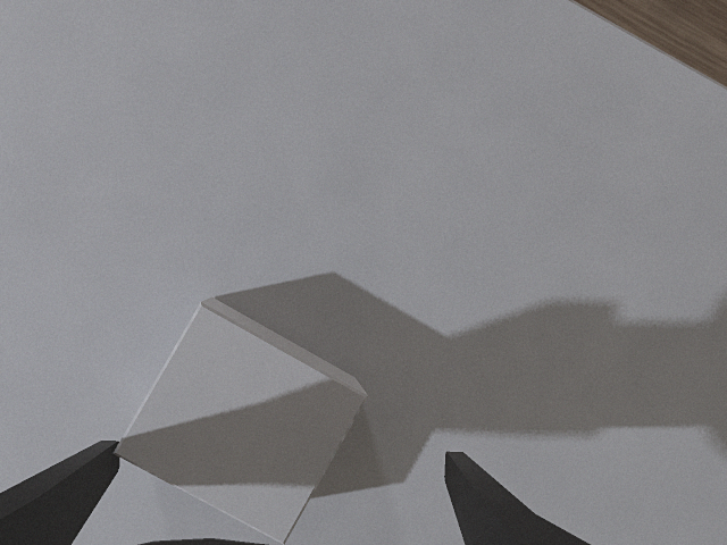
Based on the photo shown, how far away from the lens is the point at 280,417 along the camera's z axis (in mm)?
153

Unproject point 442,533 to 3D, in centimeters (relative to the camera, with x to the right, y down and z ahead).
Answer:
(2.3, 7.5, 18.8)

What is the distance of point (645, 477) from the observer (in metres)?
0.196

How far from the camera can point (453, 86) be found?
188 millimetres

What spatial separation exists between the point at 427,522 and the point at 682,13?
943mm

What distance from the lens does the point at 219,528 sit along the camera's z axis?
179 mm

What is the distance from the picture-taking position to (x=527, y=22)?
191mm

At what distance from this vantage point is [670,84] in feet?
0.645

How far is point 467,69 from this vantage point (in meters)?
0.188

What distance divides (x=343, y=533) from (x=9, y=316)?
111 mm

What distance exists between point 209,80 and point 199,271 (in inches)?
2.11

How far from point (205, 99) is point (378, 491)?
12.1 cm

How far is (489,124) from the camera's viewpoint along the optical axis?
0.189m

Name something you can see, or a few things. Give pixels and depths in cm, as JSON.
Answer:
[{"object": "block", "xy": [243, 419], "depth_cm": 15.2}]

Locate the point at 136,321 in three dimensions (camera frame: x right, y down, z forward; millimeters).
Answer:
(-63, 14, 176)

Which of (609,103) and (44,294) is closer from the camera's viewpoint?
(44,294)
